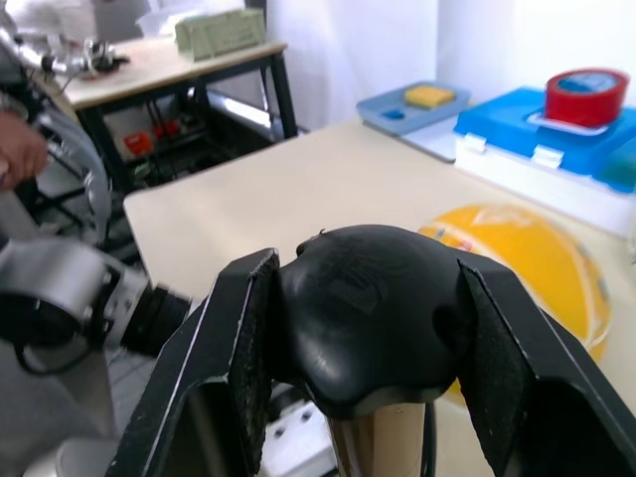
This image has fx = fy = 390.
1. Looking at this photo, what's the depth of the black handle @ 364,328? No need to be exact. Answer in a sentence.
The black handle @ 364,328 appears at a camera distance of 7 cm.
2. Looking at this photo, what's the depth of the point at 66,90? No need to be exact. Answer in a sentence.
The point at 66,90 appears at a camera distance of 133 cm.
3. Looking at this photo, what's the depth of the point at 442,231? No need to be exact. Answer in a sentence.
The point at 442,231 appears at a camera distance of 31 cm.
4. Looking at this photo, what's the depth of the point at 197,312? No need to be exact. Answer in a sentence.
The point at 197,312 appears at a camera distance of 7 cm.
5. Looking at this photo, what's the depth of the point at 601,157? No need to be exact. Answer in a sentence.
The point at 601,157 appears at a camera distance of 50 cm.
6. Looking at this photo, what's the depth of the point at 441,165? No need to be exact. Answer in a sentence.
The point at 441,165 appears at a camera distance of 69 cm.
